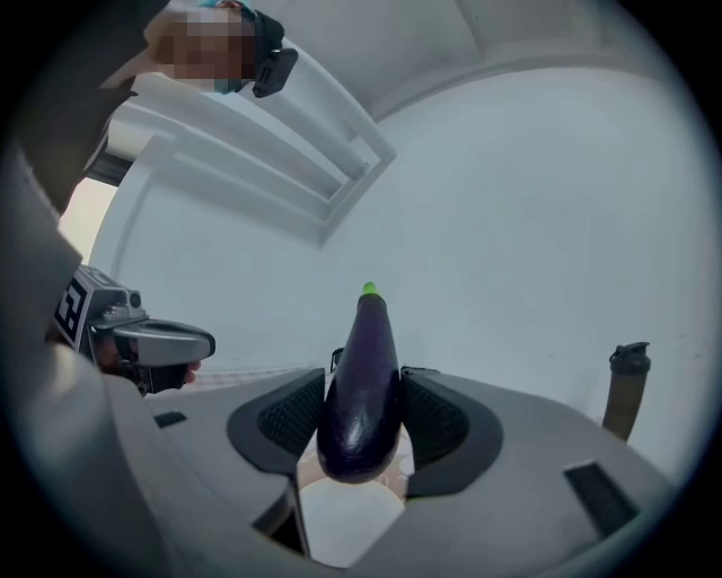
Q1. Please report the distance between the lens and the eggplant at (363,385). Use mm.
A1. 95mm

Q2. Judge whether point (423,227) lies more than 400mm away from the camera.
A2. yes

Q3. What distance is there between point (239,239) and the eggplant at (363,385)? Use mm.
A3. 874mm

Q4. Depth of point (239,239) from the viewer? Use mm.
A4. 686mm

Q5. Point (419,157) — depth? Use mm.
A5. 685mm

